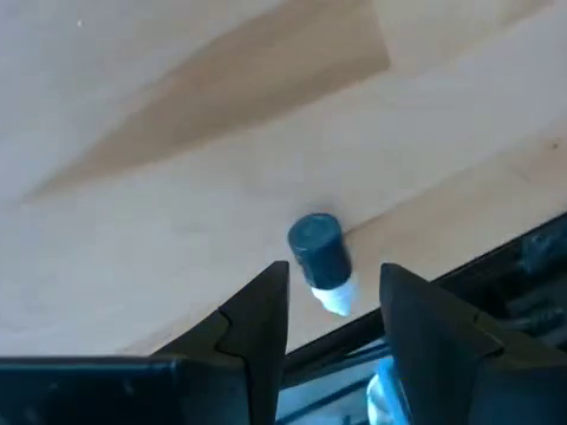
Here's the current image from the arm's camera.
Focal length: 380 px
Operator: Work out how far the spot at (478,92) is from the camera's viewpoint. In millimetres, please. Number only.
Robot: 129
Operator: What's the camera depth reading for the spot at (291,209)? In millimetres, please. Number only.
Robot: 143
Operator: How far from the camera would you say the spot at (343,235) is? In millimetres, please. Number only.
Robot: 149
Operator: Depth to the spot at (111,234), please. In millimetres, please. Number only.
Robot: 136
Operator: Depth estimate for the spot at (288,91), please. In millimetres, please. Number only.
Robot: 118
